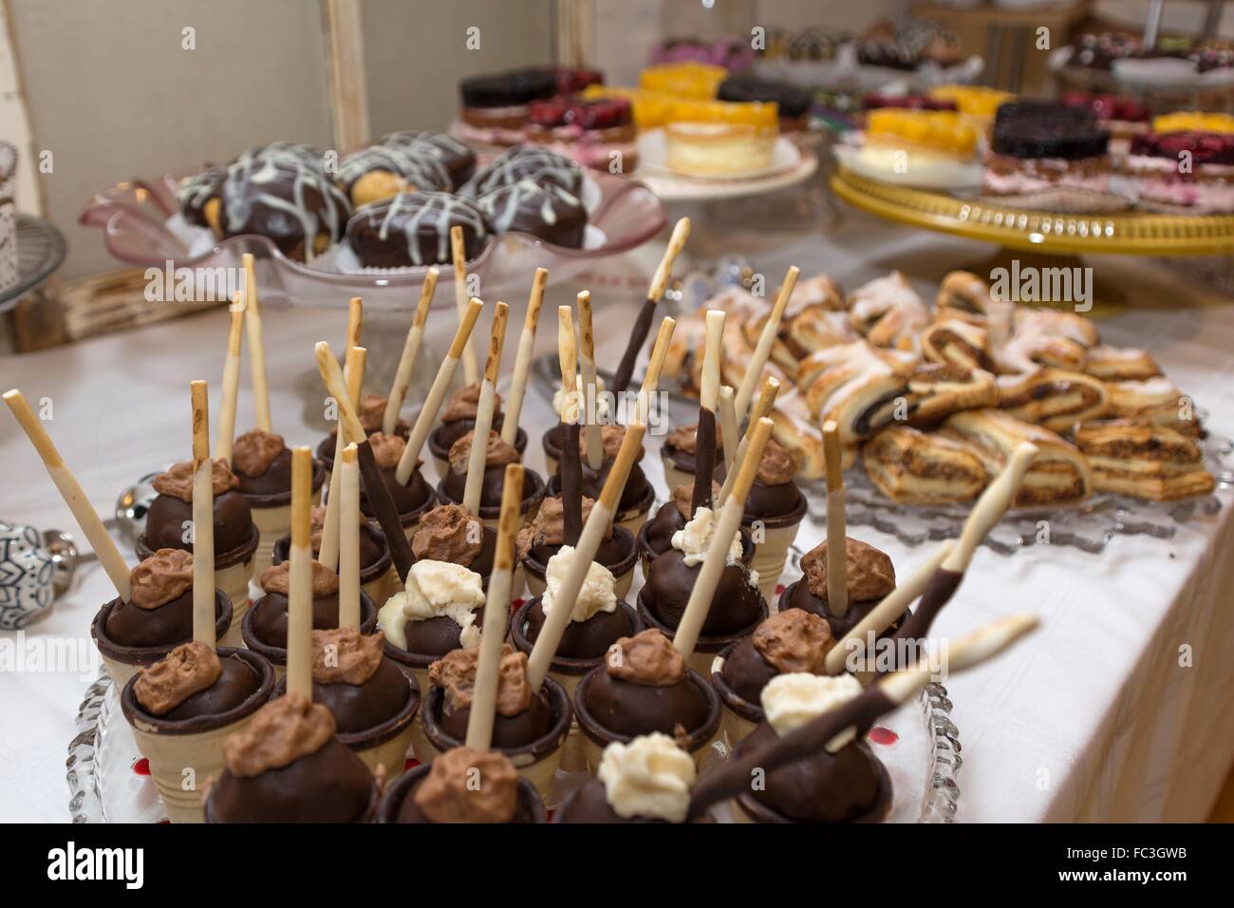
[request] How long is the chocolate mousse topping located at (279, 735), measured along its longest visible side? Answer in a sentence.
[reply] Tip to tip, the chocolate mousse topping located at (279, 735) measures about 1.4 inches.
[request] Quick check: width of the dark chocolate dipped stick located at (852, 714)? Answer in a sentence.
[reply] The physical width of the dark chocolate dipped stick located at (852, 714) comes out to 0.4 inches.
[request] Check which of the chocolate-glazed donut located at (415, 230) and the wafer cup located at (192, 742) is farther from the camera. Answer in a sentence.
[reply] Comparing the chocolate-glazed donut located at (415, 230) with the wafer cup located at (192, 742), the object at greater depth is the chocolate-glazed donut.
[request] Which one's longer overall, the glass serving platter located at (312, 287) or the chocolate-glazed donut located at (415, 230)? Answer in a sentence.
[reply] Of the glass serving platter located at (312, 287) and the chocolate-glazed donut located at (415, 230), the object with the longer maximum extent is the glass serving platter.
